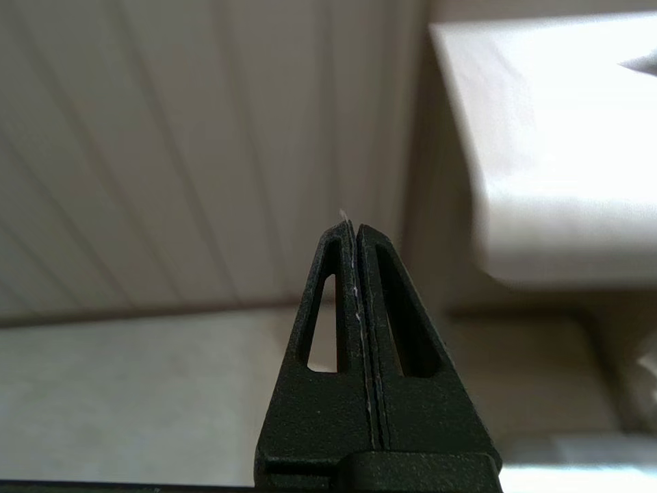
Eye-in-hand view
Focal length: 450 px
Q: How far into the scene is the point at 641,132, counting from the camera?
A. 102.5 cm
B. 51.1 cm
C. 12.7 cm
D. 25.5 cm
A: D
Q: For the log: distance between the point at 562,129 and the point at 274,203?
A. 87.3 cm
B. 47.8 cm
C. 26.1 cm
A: B
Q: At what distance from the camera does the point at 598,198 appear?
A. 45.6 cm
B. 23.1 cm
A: B
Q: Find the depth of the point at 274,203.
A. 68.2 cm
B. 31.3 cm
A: A
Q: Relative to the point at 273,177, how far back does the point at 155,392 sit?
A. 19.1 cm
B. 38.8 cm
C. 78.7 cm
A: B
